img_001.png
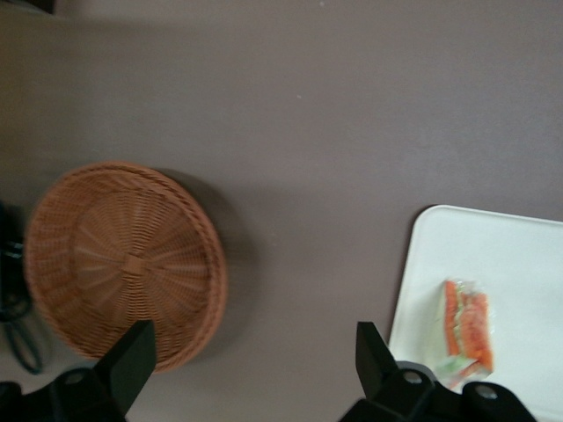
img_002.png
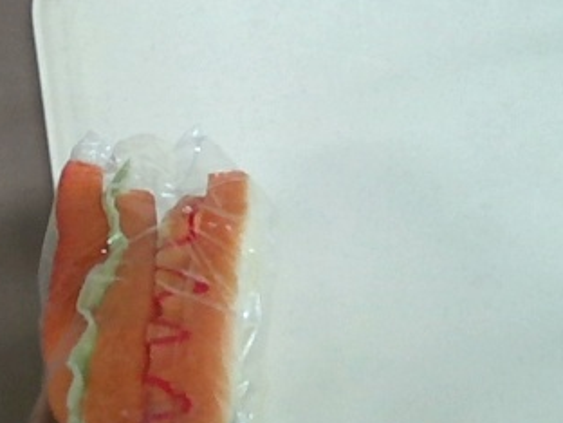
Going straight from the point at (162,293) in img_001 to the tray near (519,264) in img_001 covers 47.8 centimeters.
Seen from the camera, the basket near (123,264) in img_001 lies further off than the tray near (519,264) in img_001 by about 6.5 centimeters.
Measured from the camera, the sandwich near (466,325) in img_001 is 38.2 centimeters away.
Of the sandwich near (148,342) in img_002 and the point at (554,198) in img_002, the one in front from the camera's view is the sandwich near (148,342) in img_002.
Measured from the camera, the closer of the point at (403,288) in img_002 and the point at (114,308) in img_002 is the point at (114,308) in img_002.
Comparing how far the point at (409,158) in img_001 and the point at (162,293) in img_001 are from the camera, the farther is the point at (162,293) in img_001.
